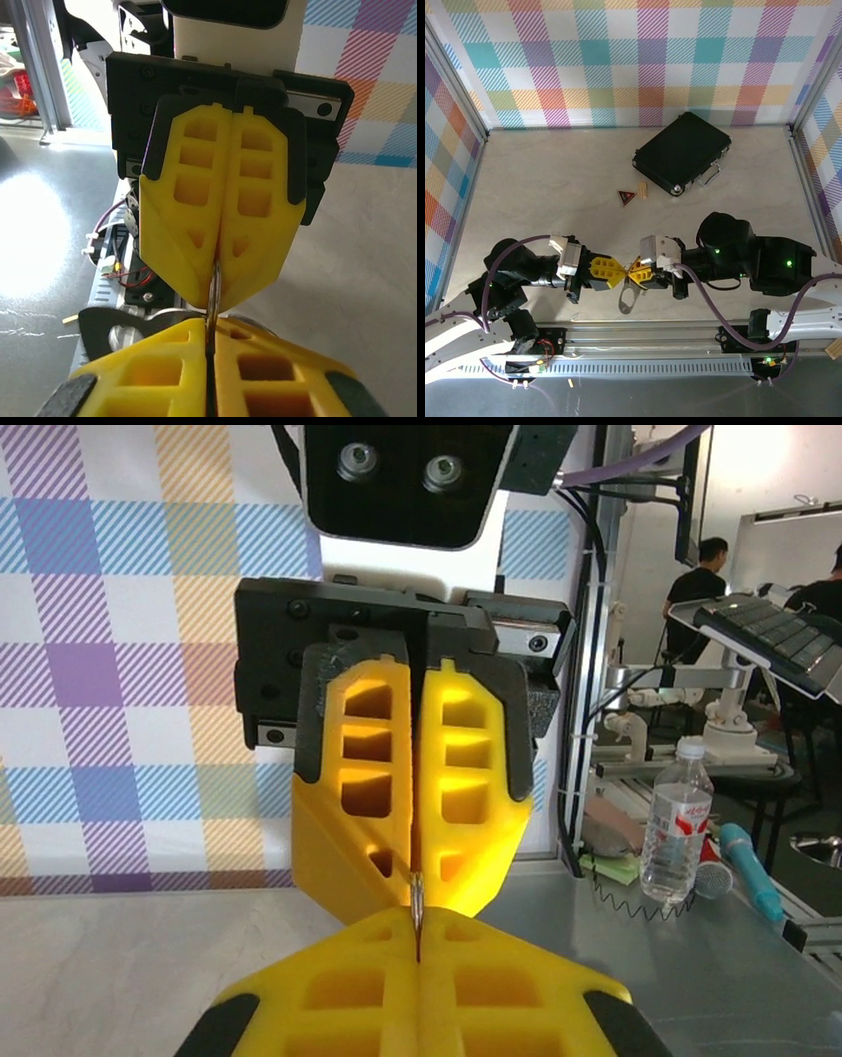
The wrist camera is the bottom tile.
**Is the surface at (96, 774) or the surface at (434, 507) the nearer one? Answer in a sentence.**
The surface at (434, 507) is in front.

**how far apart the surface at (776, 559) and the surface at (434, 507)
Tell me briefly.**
Roughly 4937 millimeters.

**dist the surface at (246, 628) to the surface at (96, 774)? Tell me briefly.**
~740 millimeters

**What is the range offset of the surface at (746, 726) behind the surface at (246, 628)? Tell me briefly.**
1091 millimeters behind.

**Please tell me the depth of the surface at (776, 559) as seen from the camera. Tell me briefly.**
About 3953 millimeters.

